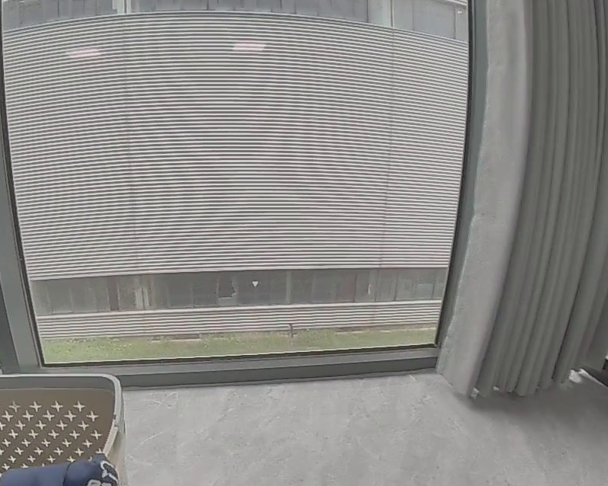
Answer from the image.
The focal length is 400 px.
Q1. Depth estimate for the spot at pixel (251,126), please.
A1. 1154 mm

Q2. What depth does the camera see the pale curtain @ (552,131) at?
A2. 1070 mm

Q3. Checking: how far is the spot at pixel (1,119) from my camera right now?
A3. 918 mm

Q4. The spot at pixel (478,122) is further than the spot at pixel (230,54) by how much?
A4. 202 mm

Q5. Estimate the distance between the camera and the spot at pixel (108,341).
A5. 1144 mm

Q6. Estimate how far from the lens the spot at pixel (209,273) is.
A6. 1201 mm

Q7. The spot at pixel (42,33) — depth?
A7. 926 mm

